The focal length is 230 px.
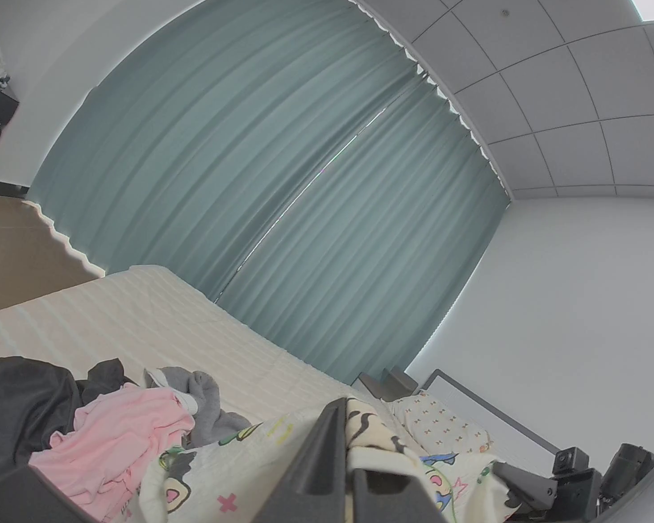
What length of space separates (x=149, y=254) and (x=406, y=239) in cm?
178.7

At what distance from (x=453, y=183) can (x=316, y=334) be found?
1.751 metres

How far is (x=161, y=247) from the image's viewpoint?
125.6 centimetres

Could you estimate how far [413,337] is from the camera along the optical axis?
1886 mm

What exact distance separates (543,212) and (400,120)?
1643 millimetres

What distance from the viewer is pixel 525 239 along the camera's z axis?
170.3 cm

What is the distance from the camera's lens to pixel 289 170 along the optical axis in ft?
4.737

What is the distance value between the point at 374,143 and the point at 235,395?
172.8 centimetres

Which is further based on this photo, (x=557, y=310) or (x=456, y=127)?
(x=456, y=127)

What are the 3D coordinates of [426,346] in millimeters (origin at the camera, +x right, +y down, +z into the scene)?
(900, 762, 1884)

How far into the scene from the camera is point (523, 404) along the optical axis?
931mm

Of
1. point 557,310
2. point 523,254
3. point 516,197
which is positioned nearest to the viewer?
point 557,310

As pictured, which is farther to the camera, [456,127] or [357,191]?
[456,127]

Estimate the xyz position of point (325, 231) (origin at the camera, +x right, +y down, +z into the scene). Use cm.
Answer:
(-1.0, -20.3, 155.9)

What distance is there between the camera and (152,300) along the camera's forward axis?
0.715 m

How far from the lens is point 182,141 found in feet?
4.052

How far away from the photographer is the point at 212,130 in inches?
50.41

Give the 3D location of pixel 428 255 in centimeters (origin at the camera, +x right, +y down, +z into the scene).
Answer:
(85.1, -6.1, 183.7)

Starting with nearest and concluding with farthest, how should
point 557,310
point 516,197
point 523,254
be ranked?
point 557,310
point 523,254
point 516,197

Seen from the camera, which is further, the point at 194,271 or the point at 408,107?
the point at 408,107

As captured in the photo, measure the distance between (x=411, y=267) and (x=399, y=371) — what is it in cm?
93.1

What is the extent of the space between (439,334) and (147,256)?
90.90 inches

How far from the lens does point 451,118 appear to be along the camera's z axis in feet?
5.908
